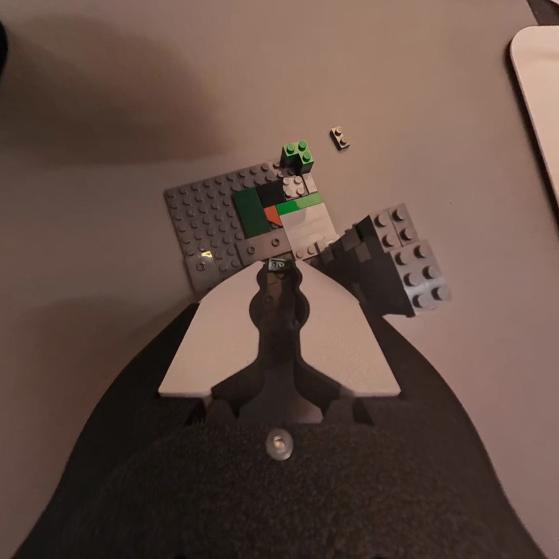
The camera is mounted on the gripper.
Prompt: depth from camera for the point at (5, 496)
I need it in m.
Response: 0.123 meters

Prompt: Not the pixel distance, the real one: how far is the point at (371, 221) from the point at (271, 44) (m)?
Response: 0.183 meters

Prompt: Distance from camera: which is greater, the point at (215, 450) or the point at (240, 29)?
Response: The point at (240, 29)

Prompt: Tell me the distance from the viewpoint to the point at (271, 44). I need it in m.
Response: 0.177 meters

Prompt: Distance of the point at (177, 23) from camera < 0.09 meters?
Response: No

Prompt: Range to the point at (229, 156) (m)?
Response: 0.162 meters

